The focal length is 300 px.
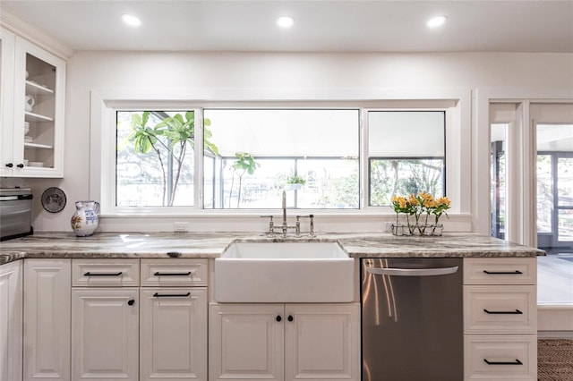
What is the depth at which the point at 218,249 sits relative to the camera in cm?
178

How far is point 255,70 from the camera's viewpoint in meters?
2.41

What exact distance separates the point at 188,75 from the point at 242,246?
1.45 m

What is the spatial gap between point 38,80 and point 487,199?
3585 millimetres

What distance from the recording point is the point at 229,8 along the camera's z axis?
1.85 metres

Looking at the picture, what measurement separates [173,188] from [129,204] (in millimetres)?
396

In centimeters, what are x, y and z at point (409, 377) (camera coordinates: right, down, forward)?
(71, 108, 170)

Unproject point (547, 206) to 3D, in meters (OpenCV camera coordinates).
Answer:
(2.18, 0.13, 2.46)

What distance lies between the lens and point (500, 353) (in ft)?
5.71

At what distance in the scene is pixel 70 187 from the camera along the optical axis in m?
2.39

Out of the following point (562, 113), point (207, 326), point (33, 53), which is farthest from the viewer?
point (562, 113)

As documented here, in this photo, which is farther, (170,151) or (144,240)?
(170,151)

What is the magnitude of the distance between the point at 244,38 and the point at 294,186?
122cm

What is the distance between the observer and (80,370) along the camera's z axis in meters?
1.73

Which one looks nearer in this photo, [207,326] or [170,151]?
[207,326]

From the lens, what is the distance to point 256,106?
2469 millimetres

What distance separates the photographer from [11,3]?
180cm

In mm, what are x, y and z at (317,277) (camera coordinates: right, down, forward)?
(176, 499, 1687)

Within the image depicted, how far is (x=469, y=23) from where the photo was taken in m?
2.01

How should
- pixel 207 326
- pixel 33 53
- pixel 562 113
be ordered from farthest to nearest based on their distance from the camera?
pixel 562 113 > pixel 33 53 > pixel 207 326

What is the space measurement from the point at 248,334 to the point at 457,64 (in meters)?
2.56

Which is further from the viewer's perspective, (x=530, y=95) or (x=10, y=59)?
(x=530, y=95)

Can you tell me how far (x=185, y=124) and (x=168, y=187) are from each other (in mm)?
553
